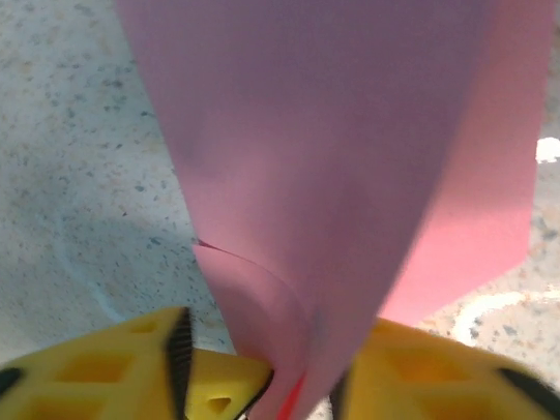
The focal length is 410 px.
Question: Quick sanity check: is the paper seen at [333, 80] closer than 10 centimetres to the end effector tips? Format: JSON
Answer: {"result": true}

